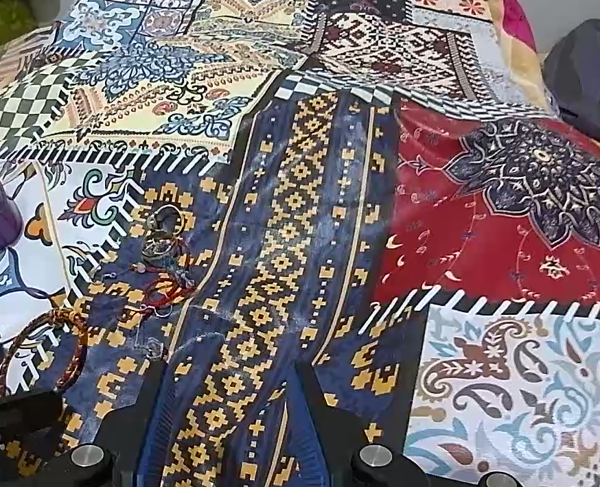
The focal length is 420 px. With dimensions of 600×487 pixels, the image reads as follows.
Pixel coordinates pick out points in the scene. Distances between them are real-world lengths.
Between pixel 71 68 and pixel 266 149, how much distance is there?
239 millimetres

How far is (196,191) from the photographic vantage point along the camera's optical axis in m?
0.242

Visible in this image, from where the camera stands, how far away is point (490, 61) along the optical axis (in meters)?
0.491

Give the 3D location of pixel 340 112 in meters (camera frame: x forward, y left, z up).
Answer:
(0.251, -0.026, 0.079)

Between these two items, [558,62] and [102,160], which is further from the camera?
[558,62]

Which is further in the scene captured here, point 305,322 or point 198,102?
point 198,102

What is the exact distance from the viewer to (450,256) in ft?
0.566

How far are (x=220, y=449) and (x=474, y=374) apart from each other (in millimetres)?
103

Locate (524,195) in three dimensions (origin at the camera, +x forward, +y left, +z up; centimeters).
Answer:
(19.0, -11.3, 2.5)

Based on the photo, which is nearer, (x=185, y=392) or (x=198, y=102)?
(x=185, y=392)

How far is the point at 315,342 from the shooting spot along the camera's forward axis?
19.0cm

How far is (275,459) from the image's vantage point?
0.144 metres

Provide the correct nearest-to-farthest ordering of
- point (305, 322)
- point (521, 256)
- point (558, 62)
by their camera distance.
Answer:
point (521, 256)
point (305, 322)
point (558, 62)

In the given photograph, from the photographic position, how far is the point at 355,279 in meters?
0.210

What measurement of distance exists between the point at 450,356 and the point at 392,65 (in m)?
0.432

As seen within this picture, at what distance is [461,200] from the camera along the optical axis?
0.671 ft

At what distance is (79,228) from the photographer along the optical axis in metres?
0.241

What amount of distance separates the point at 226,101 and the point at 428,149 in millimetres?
135

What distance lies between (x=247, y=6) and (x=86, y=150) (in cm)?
42.0

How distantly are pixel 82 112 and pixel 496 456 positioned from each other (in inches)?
13.12

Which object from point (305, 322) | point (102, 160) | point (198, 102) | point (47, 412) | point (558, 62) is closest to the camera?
point (47, 412)

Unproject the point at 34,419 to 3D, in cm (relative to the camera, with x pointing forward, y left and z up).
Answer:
(13.9, 10.8, -7.3)

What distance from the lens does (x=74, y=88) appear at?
30.3cm
